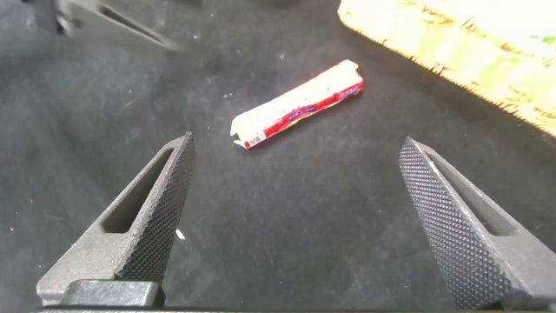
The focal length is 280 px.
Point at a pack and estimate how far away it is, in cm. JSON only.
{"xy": [297, 104], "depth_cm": 26.6}
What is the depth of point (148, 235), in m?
0.086
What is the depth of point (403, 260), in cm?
22.0
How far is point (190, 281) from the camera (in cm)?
24.8
